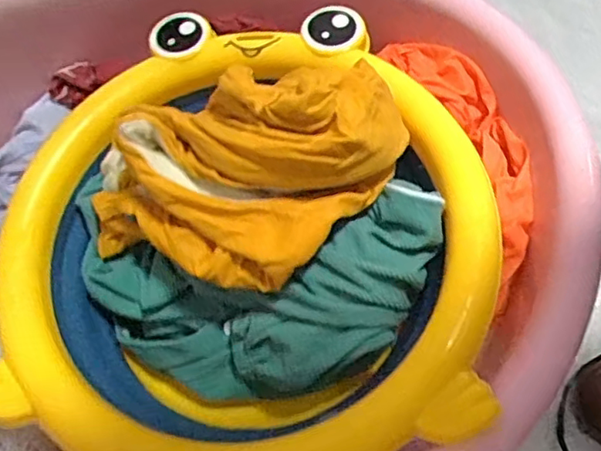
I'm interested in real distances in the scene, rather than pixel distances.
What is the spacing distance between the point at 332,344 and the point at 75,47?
1.047ft

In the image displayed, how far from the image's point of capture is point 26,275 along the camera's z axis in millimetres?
363

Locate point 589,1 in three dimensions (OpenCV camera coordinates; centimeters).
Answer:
(58.8, -45.6, 122.1)

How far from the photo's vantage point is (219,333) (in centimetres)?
38.2

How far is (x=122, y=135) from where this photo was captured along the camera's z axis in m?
0.34

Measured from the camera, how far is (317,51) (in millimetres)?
398

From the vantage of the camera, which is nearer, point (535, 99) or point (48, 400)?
point (48, 400)

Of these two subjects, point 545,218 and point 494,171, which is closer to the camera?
point 545,218

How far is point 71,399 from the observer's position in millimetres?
327

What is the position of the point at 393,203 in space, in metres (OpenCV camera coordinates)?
(0.052, -0.012, 0.335)

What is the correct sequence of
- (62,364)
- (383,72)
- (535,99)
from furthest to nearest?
1. (535,99)
2. (383,72)
3. (62,364)

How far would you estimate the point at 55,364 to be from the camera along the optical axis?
34.1 cm

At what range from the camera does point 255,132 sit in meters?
0.31

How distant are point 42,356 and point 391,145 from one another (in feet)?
0.75

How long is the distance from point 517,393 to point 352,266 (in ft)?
0.36

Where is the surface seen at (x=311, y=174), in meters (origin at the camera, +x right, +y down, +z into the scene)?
(0.006, -0.026, 0.313)

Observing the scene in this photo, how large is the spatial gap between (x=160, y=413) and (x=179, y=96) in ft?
0.70

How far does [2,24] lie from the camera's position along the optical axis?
1.451 feet

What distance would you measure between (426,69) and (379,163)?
0.575 feet

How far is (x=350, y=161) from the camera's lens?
0.31 m

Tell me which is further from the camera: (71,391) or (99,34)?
(99,34)

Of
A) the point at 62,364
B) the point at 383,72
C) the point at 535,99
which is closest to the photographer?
the point at 62,364

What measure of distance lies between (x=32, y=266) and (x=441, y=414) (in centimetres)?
25.4
